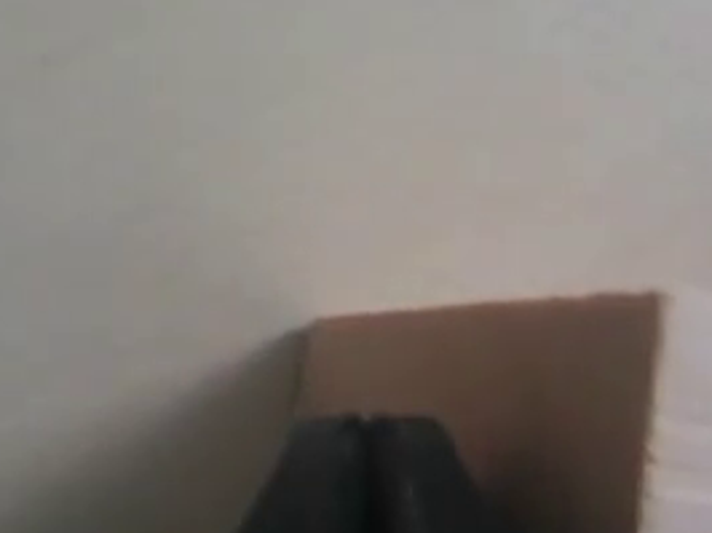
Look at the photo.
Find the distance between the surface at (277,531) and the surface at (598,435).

Straight line: 2.7 centimeters.

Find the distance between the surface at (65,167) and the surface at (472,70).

Straight line: 6.1 centimeters.

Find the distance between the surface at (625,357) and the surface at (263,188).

Straight line: 8.1 centimeters.

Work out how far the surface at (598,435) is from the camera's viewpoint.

It's 10.4 centimeters away.

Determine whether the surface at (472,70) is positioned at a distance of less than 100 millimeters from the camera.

nope

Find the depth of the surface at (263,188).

The surface at (263,188) sits about 17.5 centimeters away.

